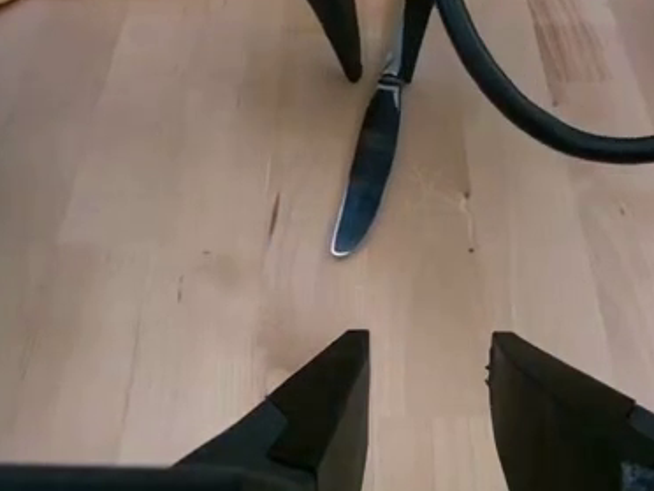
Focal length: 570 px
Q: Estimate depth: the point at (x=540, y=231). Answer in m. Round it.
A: 0.25 m
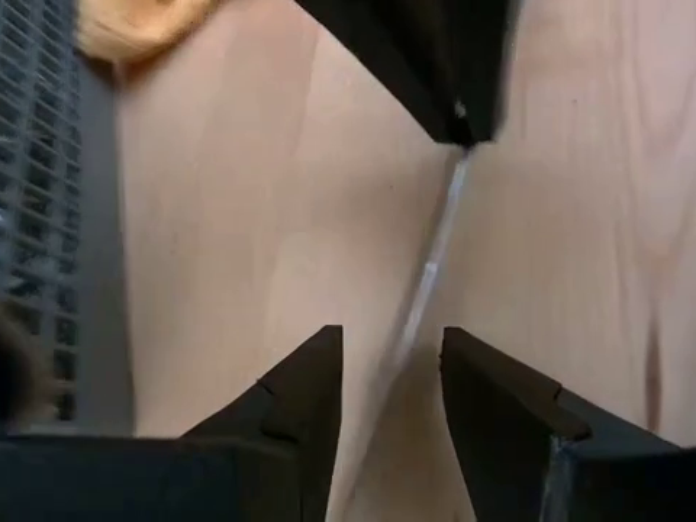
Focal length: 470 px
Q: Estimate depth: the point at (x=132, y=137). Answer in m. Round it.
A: 0.21 m
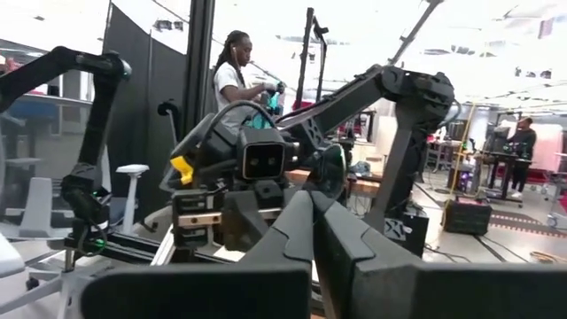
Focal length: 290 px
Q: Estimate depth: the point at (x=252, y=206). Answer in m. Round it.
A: 0.27 m
